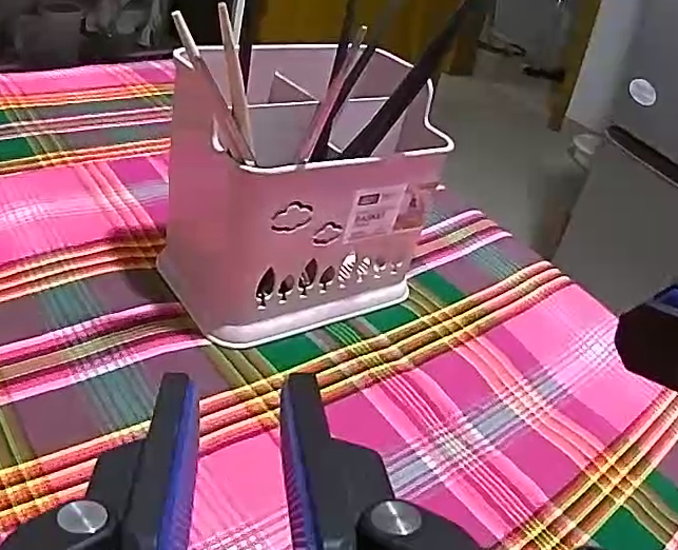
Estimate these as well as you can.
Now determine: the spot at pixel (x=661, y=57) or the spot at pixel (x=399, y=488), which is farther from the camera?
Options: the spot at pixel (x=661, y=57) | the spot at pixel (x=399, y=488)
the spot at pixel (x=661, y=57)

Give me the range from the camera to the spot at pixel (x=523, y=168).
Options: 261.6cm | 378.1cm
261.6cm

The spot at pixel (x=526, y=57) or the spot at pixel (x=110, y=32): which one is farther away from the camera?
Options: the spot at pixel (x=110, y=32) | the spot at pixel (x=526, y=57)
the spot at pixel (x=526, y=57)

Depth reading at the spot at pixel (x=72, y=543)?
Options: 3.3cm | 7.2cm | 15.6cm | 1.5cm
7.2cm

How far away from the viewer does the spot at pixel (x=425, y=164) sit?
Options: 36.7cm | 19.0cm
36.7cm

